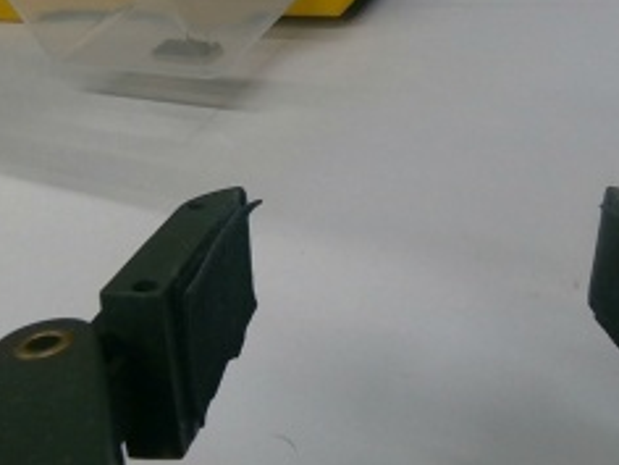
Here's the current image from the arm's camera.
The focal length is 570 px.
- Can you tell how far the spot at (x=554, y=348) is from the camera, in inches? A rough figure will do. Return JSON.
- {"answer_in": 6}
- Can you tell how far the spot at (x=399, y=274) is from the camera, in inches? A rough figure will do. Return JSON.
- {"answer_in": 7}
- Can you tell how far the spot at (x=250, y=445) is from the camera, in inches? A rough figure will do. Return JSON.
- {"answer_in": 6}
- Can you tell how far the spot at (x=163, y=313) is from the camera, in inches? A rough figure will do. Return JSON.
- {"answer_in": 3}
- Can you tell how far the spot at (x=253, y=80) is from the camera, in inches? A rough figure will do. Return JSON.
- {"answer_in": 11}
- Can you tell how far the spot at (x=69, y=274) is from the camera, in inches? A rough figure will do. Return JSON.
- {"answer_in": 9}
